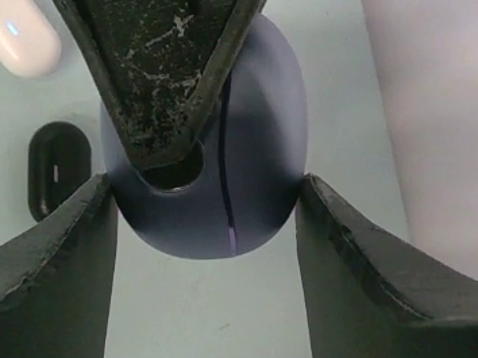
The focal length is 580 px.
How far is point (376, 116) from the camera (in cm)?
57.4
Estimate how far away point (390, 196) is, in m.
0.565
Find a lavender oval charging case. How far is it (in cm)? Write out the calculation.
Location: (207, 207)
Edges: (121, 213), (305, 103)
Size in the image = sqrt((305 - 121)**2 + (213 - 103)**2) = 214 px
True size ~ 5.0 cm
Depth = focal length * true size / size in the image = 580 * 5.0 / 214 = 13.6 cm
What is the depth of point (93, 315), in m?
0.108
